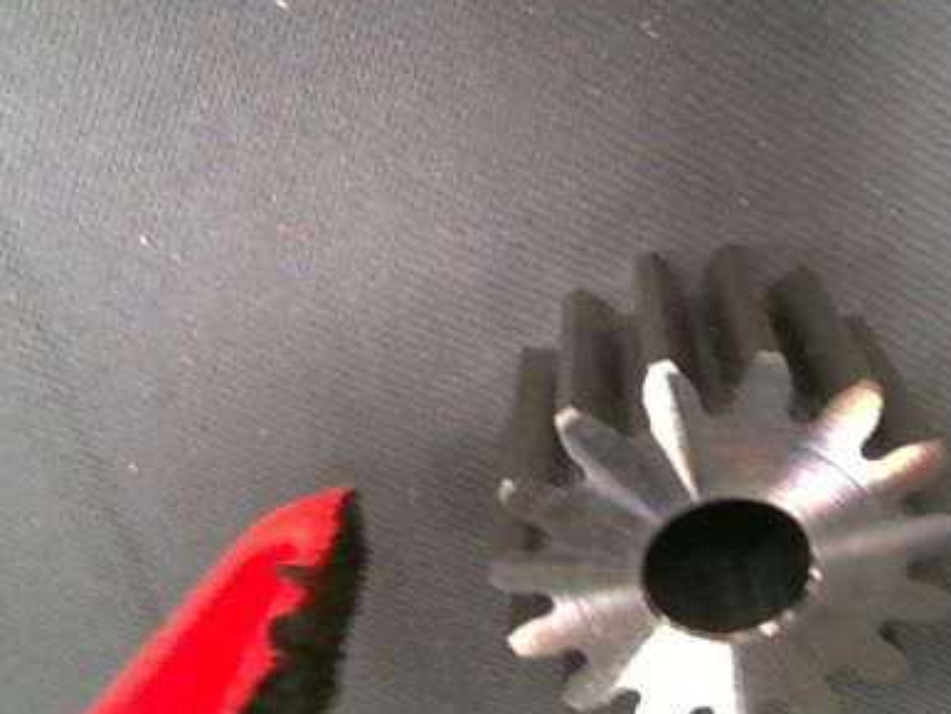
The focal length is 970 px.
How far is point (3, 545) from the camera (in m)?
0.113
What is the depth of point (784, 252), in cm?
10.1
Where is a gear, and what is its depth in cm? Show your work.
Position in the image: (725, 555)
Endpoints: (698, 708), (772, 289)
Size in the image = sqrt((772 - 698)^2 + (708 - 289)^2) = 425 px
Actual size: about 4.2 cm
Depth = focal length * actual size / size in the image = 970 * 4.2 / 425 = 9.6 cm
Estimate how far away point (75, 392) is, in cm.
10.5
